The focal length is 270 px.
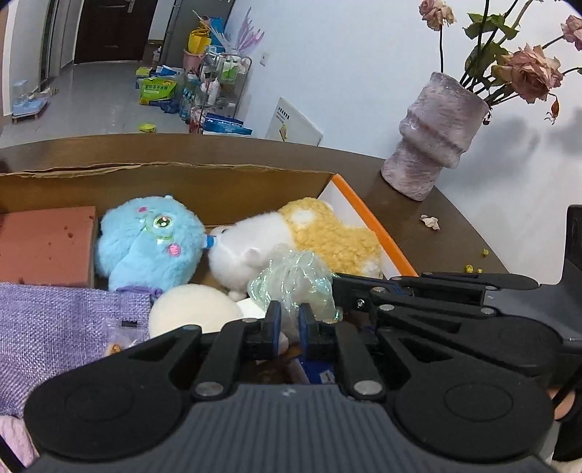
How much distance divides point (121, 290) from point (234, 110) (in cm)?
184.3

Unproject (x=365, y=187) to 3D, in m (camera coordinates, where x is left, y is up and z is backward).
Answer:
(-0.125, 0.091, -0.434)

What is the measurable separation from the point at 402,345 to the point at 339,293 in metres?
0.080

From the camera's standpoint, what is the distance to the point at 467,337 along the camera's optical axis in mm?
79

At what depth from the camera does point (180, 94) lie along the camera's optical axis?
6.392ft

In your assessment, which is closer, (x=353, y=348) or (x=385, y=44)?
(x=353, y=348)

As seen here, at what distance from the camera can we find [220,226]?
0.751 ft

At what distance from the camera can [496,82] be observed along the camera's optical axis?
25.4 centimetres

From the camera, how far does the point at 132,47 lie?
2724 millimetres

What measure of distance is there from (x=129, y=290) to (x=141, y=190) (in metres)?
0.078

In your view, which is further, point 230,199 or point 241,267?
point 230,199

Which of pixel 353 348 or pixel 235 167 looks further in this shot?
pixel 235 167

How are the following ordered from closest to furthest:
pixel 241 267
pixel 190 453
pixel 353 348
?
1. pixel 190 453
2. pixel 353 348
3. pixel 241 267

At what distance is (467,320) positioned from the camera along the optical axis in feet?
0.299

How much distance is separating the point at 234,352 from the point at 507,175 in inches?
26.39

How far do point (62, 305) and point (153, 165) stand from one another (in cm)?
11.7

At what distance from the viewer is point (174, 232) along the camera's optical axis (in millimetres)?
173

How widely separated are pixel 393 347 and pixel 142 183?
192 millimetres

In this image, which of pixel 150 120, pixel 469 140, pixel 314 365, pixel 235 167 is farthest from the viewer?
pixel 150 120

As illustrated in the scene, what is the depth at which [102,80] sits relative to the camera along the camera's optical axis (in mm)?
2158

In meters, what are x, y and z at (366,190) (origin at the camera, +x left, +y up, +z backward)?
(-0.125, 0.085, -0.427)

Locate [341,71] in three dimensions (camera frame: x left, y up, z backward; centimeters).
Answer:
(-20.1, 66.5, -89.4)

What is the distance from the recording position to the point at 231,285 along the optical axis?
17.4 centimetres
